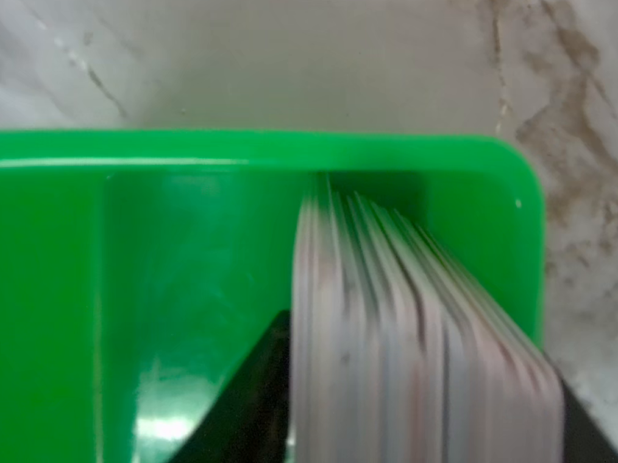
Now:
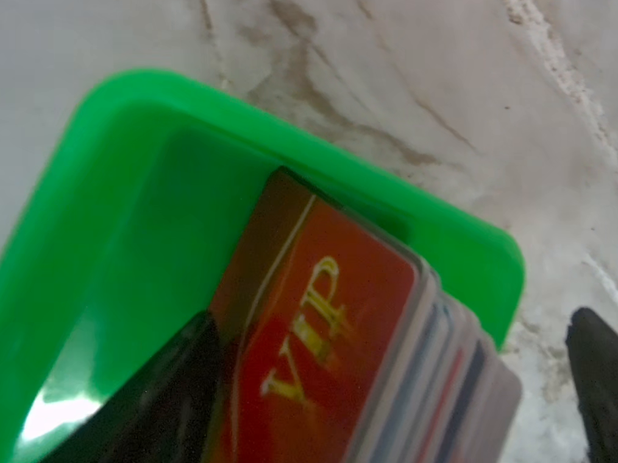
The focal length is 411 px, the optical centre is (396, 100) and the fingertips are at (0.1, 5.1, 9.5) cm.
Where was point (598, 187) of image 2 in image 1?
out of view
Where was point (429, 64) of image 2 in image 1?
out of view
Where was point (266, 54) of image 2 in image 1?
[546, 83]
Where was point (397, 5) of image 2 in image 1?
out of view
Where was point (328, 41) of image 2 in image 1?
[608, 76]
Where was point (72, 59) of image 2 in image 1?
[378, 71]
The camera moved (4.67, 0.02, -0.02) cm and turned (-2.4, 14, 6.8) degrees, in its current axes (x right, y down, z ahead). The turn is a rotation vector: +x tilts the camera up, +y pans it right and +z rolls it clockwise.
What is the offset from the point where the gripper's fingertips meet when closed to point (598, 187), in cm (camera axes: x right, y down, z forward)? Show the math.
Same point in image 1: out of view, so can't triangulate
Depth by eye ≈ 15.9 cm
Right of the camera ≈ 7.8 cm
Down from the camera ≈ 3.2 cm
Offset = (right, down, depth) - fingertips = (7.8, 3.2, 15.9) - (0.1, 5.1, 9.5) = (7.7, -1.9, 6.4) cm
Between the fingers? no
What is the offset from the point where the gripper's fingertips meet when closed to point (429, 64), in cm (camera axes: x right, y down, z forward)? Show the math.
Same point in image 1: out of view, so can't triangulate
Depth by eye ≈ 13.1 cm
Right of the camera = (x - centre x) * depth / focal length = (429 - 396) * 13.1 / 411 = 1.1 cm
Down from the camera = (y - centre y) * depth / focal length = (64 - 100) * 13.1 / 411 = -1.1 cm
Offset = (right, down, depth) - fingertips = (1.1, -1.1, 13.1) - (0.1, 5.1, 9.5) = (1.0, -6.2, 3.6) cm
Between the fingers? no
